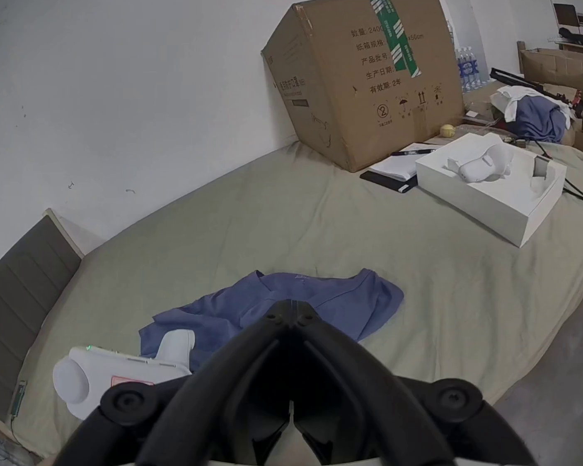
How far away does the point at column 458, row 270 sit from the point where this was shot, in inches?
That's 11.6 in.
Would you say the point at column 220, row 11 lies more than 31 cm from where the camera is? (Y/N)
Y
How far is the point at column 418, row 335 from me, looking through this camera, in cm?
Close to 25.5 cm.
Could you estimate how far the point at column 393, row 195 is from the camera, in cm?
Close to 49.2 cm.
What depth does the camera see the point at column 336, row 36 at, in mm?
I'd say 440 mm.
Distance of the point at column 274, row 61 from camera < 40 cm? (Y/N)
N
